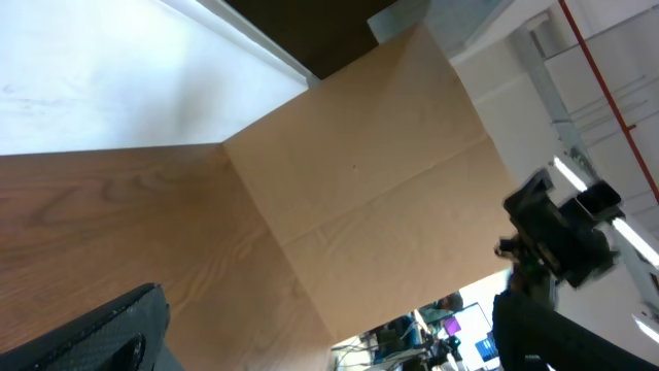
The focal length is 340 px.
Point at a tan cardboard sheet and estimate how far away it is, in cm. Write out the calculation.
Location: (369, 166)
Edges: (323, 80), (443, 294)
Apparent span = √((443 − 323)² + (294 − 80)²) = 245 px
Physical span ≈ 80.1 cm
Distance = focal length × physical span ÷ apparent span = 340 × 80.1 ÷ 245 = 111.2 cm
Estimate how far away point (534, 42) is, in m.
2.86
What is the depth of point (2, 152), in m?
0.47
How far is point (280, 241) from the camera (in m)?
1.16
